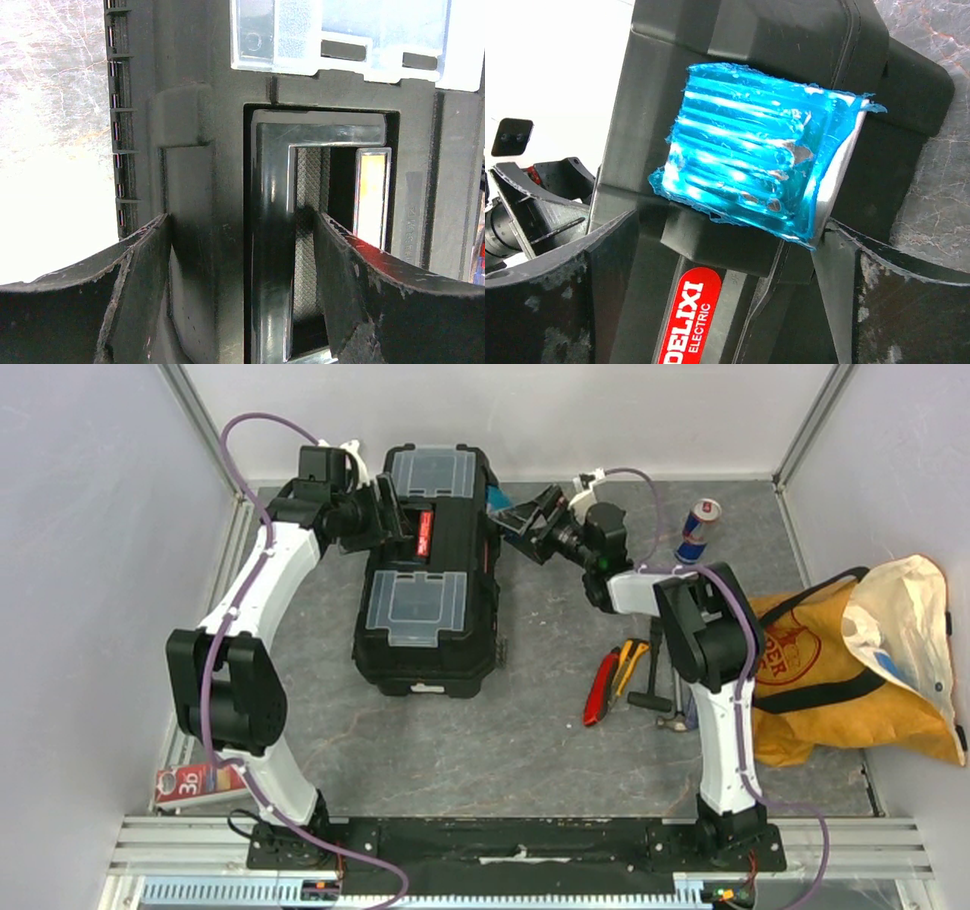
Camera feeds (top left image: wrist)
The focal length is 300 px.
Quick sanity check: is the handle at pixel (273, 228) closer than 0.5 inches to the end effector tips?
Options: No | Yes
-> No
